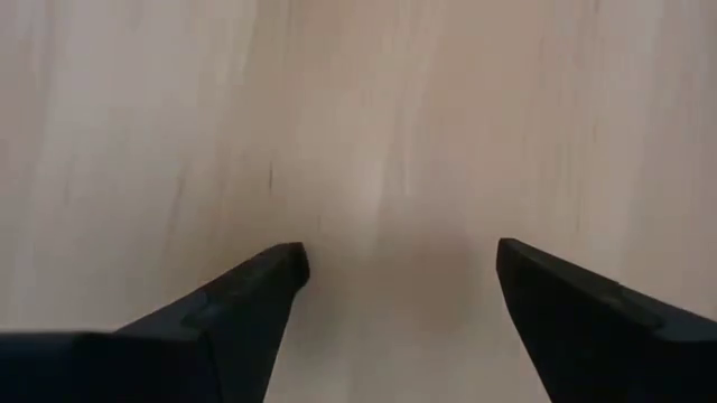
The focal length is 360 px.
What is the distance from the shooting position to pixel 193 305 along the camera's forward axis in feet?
0.223

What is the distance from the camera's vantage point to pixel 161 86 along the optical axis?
3.88 inches

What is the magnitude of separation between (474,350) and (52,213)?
12.8 centimetres

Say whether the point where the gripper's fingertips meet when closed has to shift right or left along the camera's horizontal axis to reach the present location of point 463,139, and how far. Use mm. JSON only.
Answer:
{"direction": "right", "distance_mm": 23}

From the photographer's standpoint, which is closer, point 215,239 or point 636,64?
point 215,239

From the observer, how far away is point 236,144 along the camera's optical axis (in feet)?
0.337

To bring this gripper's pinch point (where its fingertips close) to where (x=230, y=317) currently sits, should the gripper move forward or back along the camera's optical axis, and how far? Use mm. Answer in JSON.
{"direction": "back", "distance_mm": 42}

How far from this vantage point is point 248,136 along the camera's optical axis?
103 millimetres

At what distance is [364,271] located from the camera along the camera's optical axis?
0.362 feet

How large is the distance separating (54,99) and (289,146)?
6.1 cm

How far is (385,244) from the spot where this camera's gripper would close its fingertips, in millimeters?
6

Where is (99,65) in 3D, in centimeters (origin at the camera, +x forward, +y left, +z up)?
(9.5, 6.9, 3.6)

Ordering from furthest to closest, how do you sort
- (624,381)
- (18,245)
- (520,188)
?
1. (520,188)
2. (18,245)
3. (624,381)

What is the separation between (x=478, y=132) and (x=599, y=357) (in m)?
0.073

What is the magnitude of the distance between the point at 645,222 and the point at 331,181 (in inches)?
4.57

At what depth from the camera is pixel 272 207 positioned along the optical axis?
105 mm

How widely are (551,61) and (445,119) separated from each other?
0.147 feet

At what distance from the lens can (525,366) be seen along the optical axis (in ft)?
0.399

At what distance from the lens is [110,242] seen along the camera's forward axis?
0.096 m

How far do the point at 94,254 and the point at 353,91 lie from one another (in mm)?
84

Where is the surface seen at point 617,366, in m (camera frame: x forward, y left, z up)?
(0.062, -0.045, -0.028)

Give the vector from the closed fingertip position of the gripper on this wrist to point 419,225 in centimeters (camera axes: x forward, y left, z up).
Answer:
(0.5, -0.9, 1.1)

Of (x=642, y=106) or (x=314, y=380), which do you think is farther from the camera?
(x=642, y=106)

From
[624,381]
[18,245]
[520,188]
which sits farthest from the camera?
[520,188]

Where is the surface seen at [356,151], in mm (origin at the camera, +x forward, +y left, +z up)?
(110, 0, 15)

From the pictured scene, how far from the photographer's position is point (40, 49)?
93 mm

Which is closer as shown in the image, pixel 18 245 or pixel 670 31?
pixel 18 245
